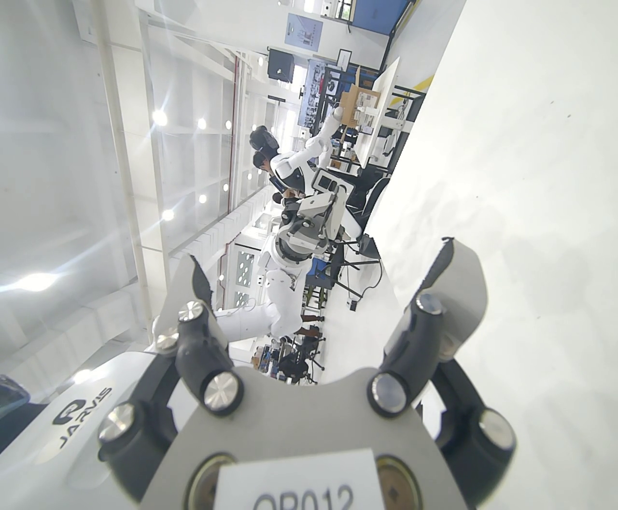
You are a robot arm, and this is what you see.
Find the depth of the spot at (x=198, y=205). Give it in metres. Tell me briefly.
4.71 metres from the camera.
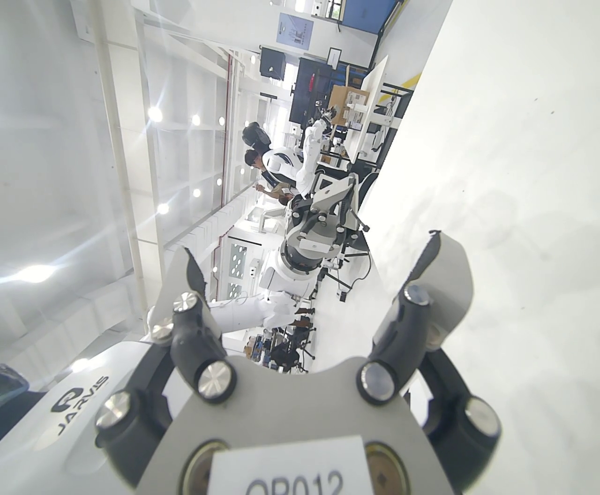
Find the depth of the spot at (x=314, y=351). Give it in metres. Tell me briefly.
4.06 metres from the camera.
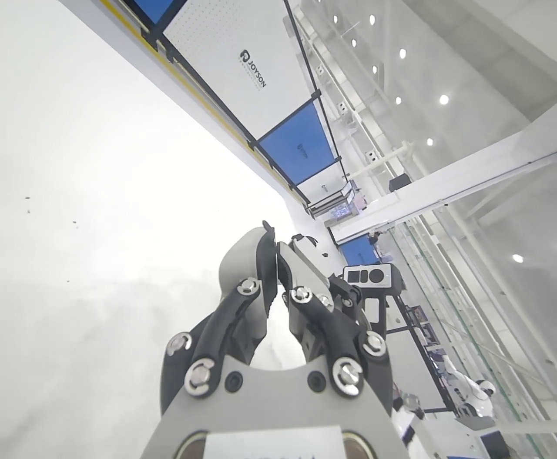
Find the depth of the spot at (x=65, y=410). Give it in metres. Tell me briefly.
0.11 metres from the camera.
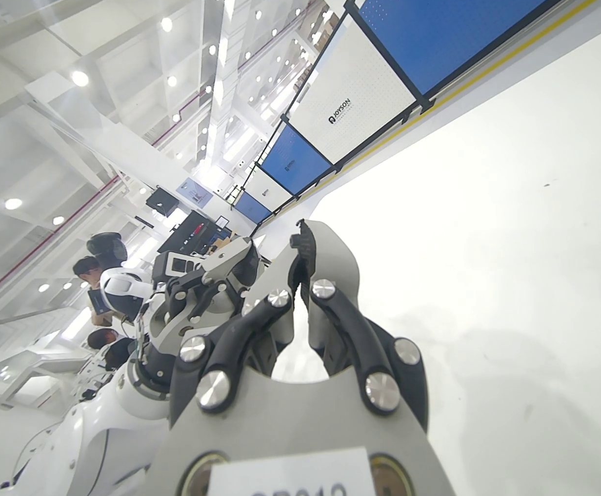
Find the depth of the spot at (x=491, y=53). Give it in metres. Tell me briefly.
1.51 metres from the camera.
